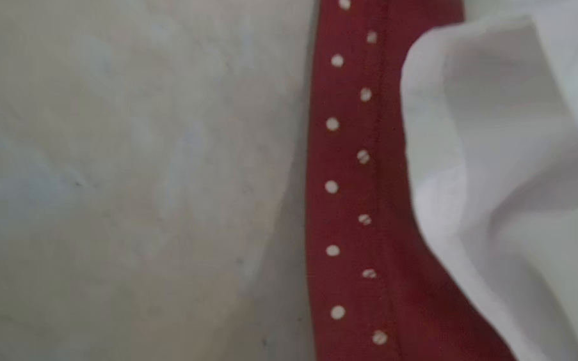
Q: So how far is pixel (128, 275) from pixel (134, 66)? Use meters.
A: 0.045m.
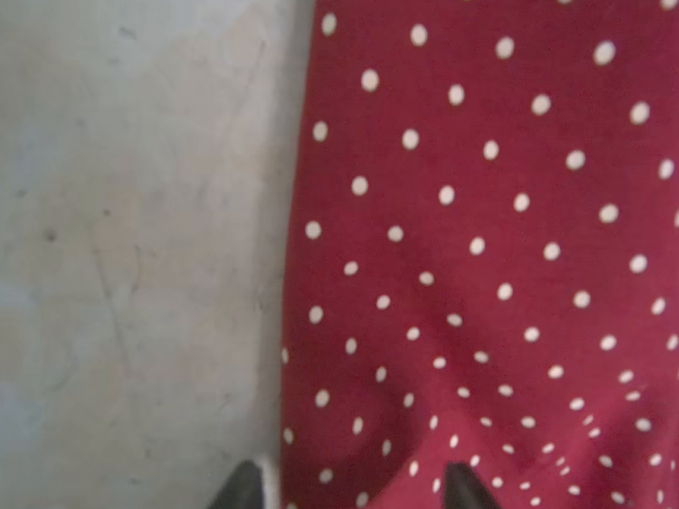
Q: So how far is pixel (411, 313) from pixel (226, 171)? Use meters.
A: 0.050m.
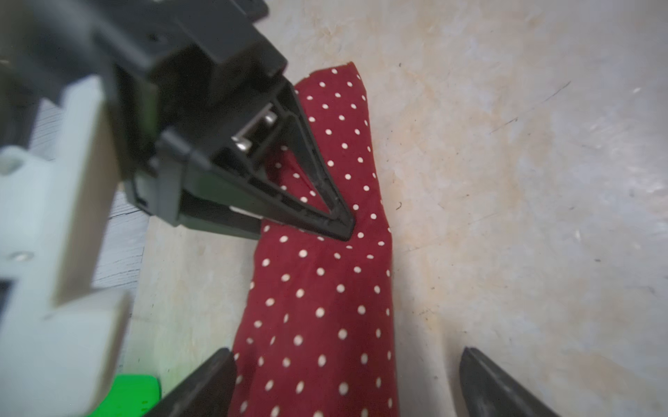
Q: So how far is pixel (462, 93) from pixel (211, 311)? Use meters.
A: 0.283m.
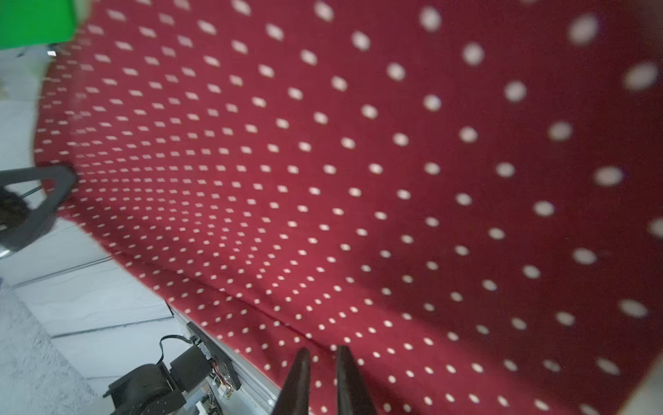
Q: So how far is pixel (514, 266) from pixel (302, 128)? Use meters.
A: 0.081m.
